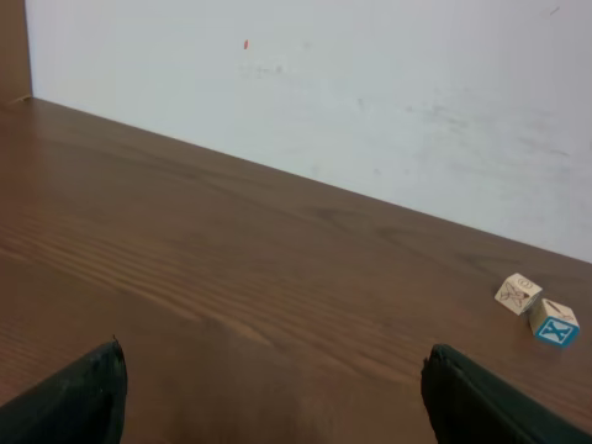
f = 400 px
(1) What is the depth value of point (445,273) (cm)?
Solution: About 48.6 cm.
(2) Point (588,343) — depth (cm)?
Solution: About 43.1 cm.
(3) Is point (116,316) further back in the scene than point (352,221)? Reply YES or NO.
Solution: NO.
(4) Could you estimate how far point (426,315) is from the camera (cm)?
Solution: About 40.6 cm.
